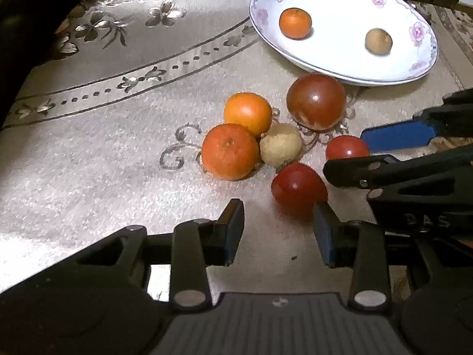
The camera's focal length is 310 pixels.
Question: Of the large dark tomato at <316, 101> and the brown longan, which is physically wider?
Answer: the large dark tomato

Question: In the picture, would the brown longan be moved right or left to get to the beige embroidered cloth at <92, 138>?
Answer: left

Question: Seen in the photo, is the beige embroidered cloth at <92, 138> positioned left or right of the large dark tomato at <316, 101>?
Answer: left

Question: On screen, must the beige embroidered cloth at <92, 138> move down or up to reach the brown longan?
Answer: up

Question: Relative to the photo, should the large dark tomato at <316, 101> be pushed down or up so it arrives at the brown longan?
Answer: up

